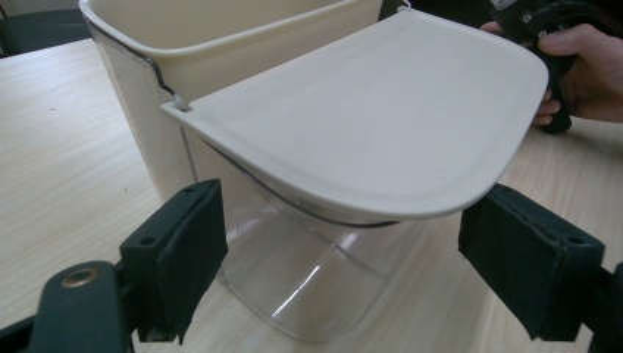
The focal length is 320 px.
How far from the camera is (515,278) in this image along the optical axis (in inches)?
2.97

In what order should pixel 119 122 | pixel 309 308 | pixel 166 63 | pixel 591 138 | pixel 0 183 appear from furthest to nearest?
pixel 591 138 > pixel 119 122 > pixel 0 183 > pixel 309 308 > pixel 166 63

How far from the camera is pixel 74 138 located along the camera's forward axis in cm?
26.6

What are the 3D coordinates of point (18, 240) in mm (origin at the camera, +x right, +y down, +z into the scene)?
(-181, 39, 196)

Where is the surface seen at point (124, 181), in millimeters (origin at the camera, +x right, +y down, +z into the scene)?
(-140, 4, 237)

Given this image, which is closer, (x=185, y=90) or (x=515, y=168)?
(x=185, y=90)

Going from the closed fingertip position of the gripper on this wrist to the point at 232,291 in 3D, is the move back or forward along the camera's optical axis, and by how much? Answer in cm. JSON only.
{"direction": "forward", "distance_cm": 7.2}

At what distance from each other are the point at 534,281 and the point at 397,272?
0.139 meters

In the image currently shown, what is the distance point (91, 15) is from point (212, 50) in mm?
45

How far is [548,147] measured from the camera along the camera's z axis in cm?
32.0

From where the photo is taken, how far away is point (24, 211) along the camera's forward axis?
21.1cm

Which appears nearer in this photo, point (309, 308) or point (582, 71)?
point (309, 308)

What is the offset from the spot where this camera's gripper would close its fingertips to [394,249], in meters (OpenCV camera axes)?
(0.047, 0.042, 0.103)

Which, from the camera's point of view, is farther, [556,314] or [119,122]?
[119,122]

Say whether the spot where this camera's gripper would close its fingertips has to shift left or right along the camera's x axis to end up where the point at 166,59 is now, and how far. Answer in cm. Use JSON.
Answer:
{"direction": "left", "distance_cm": 5.3}

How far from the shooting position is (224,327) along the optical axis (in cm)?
17.1

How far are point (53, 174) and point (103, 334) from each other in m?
0.248

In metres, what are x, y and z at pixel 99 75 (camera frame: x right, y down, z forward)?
(-0.229, -0.109, 0.341)

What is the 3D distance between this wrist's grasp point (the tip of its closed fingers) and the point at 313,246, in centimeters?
10.6

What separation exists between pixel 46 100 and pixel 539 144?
0.486m

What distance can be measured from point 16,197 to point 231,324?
0.179 metres

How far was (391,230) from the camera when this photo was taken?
0.228m

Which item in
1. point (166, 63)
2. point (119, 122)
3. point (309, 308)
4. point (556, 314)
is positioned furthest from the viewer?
point (119, 122)

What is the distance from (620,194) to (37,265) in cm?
44.3

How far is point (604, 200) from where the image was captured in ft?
0.888

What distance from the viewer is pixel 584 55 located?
0.259 meters

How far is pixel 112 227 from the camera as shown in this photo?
0.684 feet
